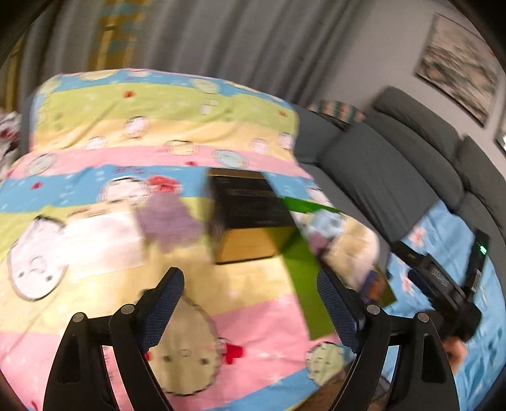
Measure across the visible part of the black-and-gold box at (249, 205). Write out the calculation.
Physical size ≈ 16.2 cm
Edge pixels: (246, 170), (255, 258)
Size in pixels = √((255 − 246)² + (258 − 170)²) = 88 px
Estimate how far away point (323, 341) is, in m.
0.252
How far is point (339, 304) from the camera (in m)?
0.079
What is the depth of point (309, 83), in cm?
110.1
